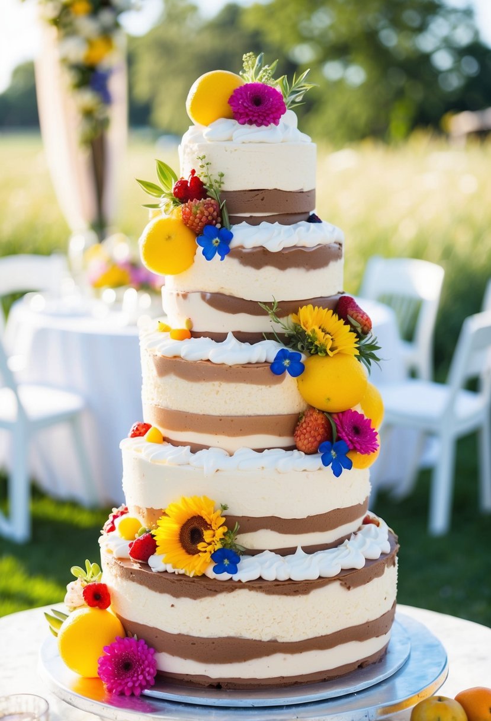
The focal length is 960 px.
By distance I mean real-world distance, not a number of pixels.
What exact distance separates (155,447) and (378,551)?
613mm

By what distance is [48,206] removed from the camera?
1030cm

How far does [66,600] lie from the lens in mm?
2500

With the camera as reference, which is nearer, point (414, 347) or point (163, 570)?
point (163, 570)

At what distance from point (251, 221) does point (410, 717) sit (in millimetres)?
1250

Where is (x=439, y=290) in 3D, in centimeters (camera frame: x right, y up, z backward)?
(117, 42, -577)

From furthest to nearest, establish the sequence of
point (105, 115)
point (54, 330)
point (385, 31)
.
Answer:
point (385, 31) → point (105, 115) → point (54, 330)

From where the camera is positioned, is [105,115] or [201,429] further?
[105,115]

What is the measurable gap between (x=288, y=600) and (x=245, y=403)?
474 millimetres

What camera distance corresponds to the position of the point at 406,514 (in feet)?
18.0

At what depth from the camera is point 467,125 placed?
2530 cm

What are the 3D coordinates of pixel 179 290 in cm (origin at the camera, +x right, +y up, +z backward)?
(-17, 18, -240)

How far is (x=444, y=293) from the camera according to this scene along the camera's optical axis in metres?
8.56

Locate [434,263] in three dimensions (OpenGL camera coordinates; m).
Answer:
(1.70, 0.87, -8.59)

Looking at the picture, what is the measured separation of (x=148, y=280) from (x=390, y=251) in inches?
156

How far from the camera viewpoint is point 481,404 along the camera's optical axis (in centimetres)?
533

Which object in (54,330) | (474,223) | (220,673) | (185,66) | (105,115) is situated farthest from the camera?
(185,66)

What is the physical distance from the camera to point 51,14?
22.8 ft

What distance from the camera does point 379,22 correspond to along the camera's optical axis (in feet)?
98.4

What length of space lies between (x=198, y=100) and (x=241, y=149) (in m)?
0.17

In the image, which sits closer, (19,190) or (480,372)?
(480,372)

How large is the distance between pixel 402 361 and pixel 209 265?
3.54 meters

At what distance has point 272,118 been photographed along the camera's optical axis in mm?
2277
